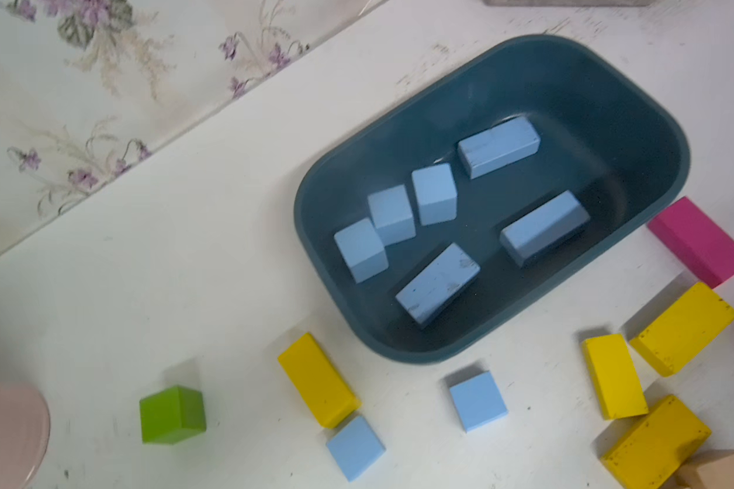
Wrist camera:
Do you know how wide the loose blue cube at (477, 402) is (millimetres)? 31 millimetres.
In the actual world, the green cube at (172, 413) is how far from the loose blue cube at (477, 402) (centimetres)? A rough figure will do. 21 centimetres.
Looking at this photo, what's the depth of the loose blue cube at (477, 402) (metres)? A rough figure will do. 0.26 metres.
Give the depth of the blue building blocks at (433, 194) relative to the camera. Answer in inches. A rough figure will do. 12 inches.
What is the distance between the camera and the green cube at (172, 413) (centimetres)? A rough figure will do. 27 centimetres.
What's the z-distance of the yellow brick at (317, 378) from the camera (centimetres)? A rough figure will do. 27 centimetres.
